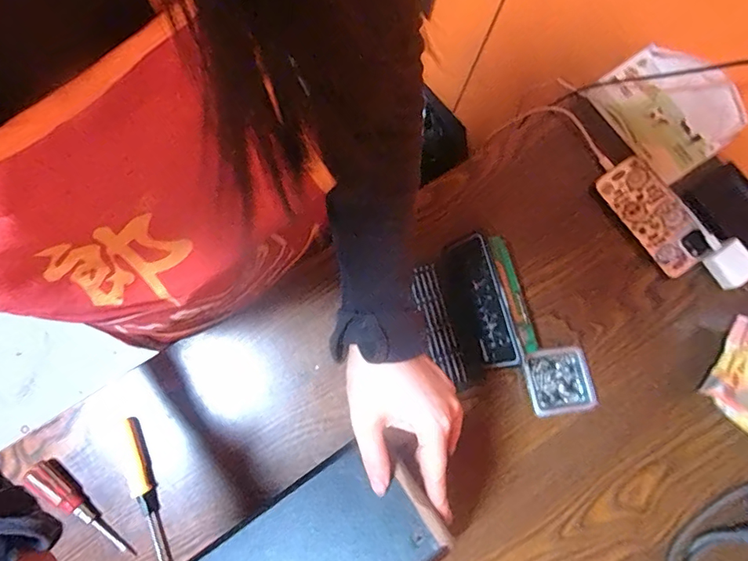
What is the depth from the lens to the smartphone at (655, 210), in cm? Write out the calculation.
Opposite edges: (613, 167), (696, 264)
True size parallel to the image plane ≈ 14.8 cm
Size in the image = sqrt((696 - 613)^2 + (264 - 167)^2) = 128 px
Focal length ≈ 460 px
Distance = focal length * true size / size in the image = 460 * 14.8 / 128 = 53.2 cm
